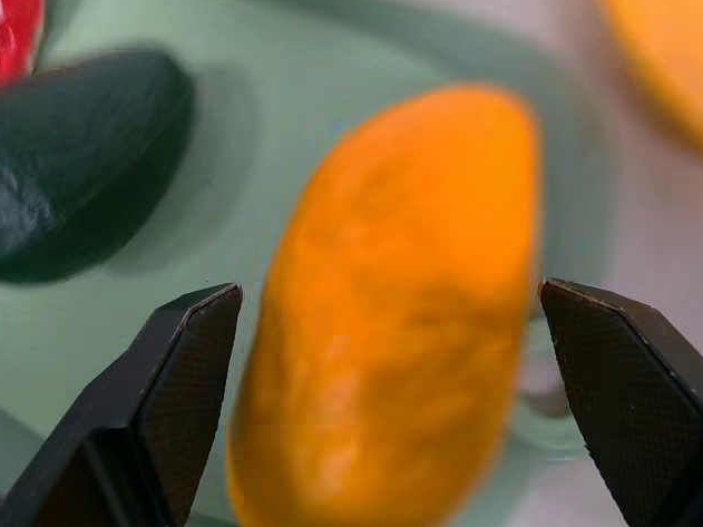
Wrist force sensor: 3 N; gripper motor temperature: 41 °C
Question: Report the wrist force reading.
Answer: The wrist force sensor reads 3 N.

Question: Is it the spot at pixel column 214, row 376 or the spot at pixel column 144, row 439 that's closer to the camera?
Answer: The spot at pixel column 144, row 439

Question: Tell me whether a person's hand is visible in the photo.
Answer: No, none is visible.

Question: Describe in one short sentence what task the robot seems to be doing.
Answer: The gripper seems to be reaching down to grasp an orange, mango-like object.

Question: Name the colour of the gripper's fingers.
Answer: Black

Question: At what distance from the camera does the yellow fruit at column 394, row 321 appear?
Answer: 7.8 cm

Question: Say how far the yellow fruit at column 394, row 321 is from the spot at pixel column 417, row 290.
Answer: 0.7 cm

